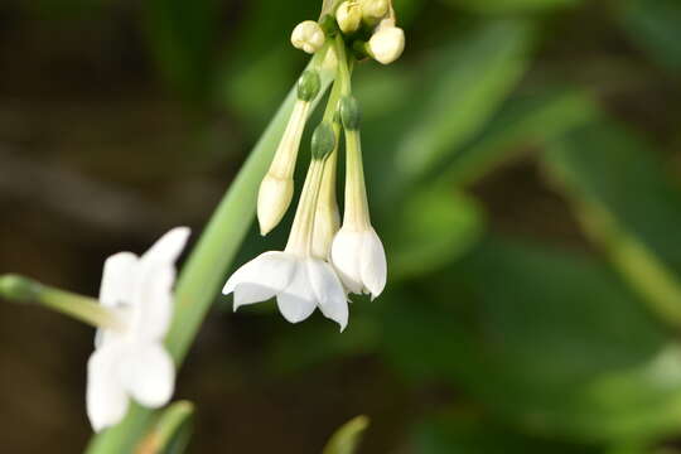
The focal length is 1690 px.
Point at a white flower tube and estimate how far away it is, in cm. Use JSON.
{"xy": [295, 262], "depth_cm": 28.9}
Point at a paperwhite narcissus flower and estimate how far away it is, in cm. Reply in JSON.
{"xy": [136, 336], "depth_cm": 25.9}
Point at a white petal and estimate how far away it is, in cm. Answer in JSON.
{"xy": [105, 387], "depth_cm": 25.9}
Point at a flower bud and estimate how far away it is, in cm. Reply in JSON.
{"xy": [273, 201], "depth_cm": 28.9}
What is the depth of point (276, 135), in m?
0.30
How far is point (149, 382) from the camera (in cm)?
25.5
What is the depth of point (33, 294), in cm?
26.5
